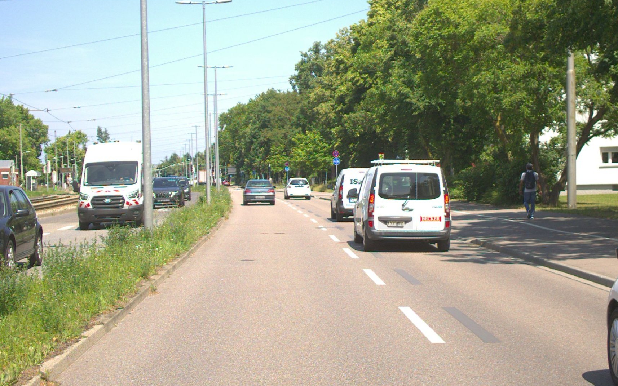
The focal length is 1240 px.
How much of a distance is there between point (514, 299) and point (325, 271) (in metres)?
5.04

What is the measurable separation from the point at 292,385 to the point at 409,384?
0.86 m

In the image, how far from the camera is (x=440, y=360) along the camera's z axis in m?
10.2

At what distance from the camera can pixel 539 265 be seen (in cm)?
2128

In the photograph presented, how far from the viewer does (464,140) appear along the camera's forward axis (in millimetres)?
64288

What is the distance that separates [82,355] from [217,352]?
129cm

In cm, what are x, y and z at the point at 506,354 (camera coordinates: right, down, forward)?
(172, 139, 1078)

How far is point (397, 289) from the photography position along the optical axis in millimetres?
16649

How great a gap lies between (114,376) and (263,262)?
1233 centimetres

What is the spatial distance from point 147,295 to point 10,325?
3.83 metres

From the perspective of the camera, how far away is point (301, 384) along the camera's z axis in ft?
29.9

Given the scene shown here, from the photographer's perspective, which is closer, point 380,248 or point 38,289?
point 38,289

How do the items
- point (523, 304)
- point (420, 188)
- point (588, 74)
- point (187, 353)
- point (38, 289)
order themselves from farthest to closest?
point (588, 74)
point (420, 188)
point (523, 304)
point (38, 289)
point (187, 353)

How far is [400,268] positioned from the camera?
20.4 m

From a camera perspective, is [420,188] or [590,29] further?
[590,29]

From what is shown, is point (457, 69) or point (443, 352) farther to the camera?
point (457, 69)

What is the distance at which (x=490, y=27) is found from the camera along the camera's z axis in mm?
47045

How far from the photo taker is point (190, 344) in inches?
447

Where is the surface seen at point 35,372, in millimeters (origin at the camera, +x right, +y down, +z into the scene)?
(-1985, 1297, 8964)

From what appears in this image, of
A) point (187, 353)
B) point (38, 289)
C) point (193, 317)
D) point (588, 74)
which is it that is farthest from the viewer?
point (588, 74)

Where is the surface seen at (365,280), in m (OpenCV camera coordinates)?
(0.83, 1.28, 18.27)

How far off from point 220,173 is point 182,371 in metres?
41.4

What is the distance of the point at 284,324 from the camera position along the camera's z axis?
12.7 meters
